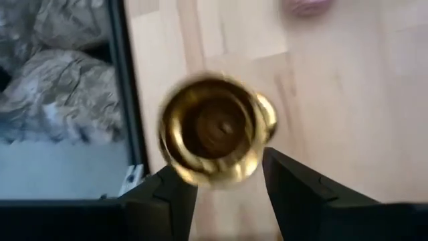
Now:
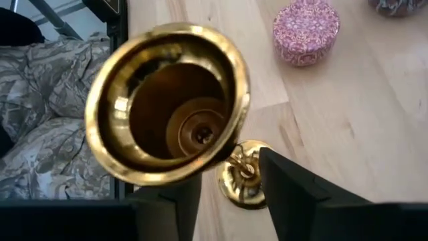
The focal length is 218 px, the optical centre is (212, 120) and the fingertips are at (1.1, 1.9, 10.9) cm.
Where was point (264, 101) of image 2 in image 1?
[265, 51]
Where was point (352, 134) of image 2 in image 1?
[340, 87]
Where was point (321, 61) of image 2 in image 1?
[323, 11]
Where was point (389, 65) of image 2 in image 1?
[387, 19]
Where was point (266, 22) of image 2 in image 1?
out of view
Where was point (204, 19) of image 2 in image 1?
out of view
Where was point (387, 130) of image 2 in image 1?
[370, 85]
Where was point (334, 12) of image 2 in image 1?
out of view
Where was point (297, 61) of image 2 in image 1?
[300, 12]
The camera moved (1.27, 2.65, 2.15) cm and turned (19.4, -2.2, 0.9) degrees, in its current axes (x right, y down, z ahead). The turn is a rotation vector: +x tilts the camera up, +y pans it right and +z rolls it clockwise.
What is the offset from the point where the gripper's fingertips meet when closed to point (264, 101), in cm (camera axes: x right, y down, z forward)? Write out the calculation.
In image 1: (265, 51)
Lens distortion: small
With the camera's turn undone = (265, 51) rotated by (-19.4, 2.2, -0.9) degrees = (271, 126)
Disparity in y = 126 - 101 = 25 px
Pixels from centre = 126 - 120 = 6 px
Depth = (focal length * move down - pixels from centre * move ahead) / disparity = (218 * 2.65 - 6 * 2.15) / 25 = (577.7 - 12.9) / 25 = 564.8 / 25 = 22.6 cm
Right of the camera = (x - centre x) * depth / focal length = (264 - 212) * 22.6 / 218 = 5.4 cm
Down from the camera = (y - centre y) * depth / focal length = (101 - 120) * 22.6 / 218 = -2.0 cm
From the fingertips = (right, down, depth) - fingertips = (5.4, -2.0, 22.6) - (1.1, 1.9, 10.9) = (4.3, -3.9, 11.7) cm
Between the fingers? no
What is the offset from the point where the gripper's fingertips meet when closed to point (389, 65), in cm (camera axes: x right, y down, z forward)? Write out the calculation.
In image 1: (387, 19)
Lens distortion: small
With the camera's turn undone = (387, 19) rotated by (-19.4, 2.2, -0.9) degrees = (383, 95)
Disparity in y = 95 - 65 = 30 px
Pixels from centre = 95 - 120 = -25 px
Depth = (focal length * move down - pixels from centre * move ahead) / disparity = (218 * 2.65 - (-25) * 2.15) / 30 = (577.7 - (-53.75)) / 30 = 631.45 / 30 = 21.0 cm
Right of the camera ≈ 17.3 cm
Down from the camera ≈ -5.3 cm
From the fingertips = (right, down, depth) - fingertips = (17.3, -5.3, 21.0) - (1.1, 1.9, 10.9) = (16.2, -7.2, 10.1) cm
Between the fingers? no
